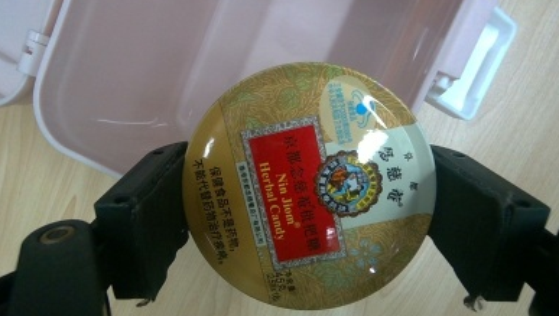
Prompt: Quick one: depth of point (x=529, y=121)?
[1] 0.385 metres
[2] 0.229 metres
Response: 2

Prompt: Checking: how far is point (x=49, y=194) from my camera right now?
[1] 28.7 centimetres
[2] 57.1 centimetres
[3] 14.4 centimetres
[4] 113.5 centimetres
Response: 1

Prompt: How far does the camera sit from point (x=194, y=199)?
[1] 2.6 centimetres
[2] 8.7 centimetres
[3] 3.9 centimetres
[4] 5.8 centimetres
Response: 2

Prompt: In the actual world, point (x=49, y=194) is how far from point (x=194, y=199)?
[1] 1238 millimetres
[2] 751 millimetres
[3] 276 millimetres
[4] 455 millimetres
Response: 3

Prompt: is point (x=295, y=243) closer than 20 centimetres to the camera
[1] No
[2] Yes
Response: 2

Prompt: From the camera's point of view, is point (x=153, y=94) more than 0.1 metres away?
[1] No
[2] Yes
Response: 2

